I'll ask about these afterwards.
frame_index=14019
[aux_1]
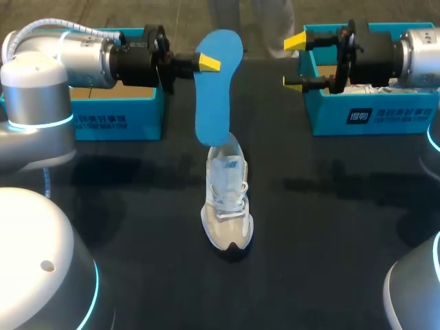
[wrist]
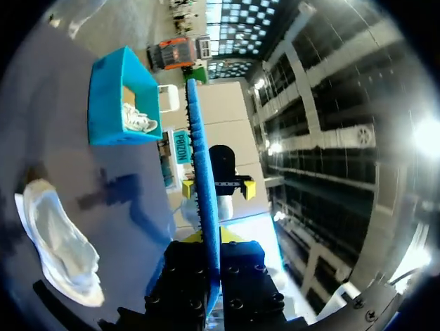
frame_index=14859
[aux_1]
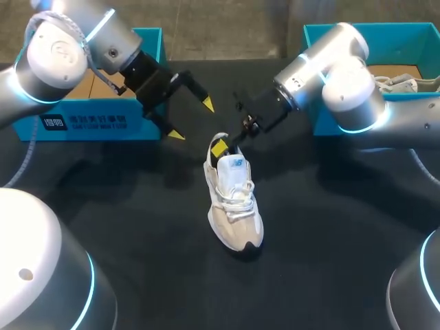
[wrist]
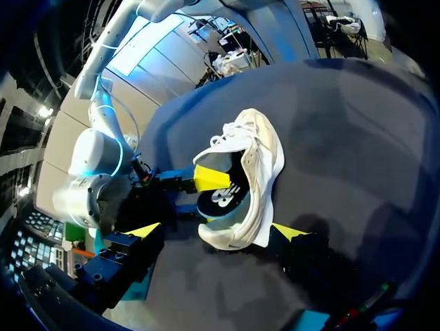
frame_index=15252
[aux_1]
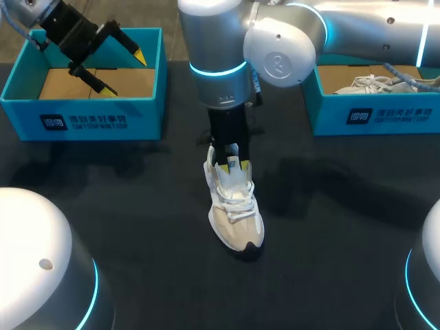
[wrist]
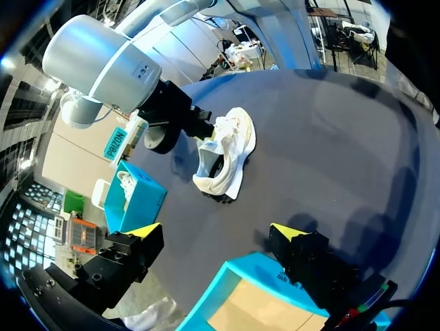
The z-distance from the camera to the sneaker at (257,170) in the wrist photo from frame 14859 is 0.6 ft.
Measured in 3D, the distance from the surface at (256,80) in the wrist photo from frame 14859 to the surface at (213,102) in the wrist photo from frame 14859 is 0.6 ft.
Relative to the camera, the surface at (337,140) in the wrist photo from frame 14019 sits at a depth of 11.6 ft.
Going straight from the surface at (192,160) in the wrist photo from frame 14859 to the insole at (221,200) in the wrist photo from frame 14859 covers 0.9 ft.
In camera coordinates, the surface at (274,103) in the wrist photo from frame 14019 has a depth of 20.4 ft.
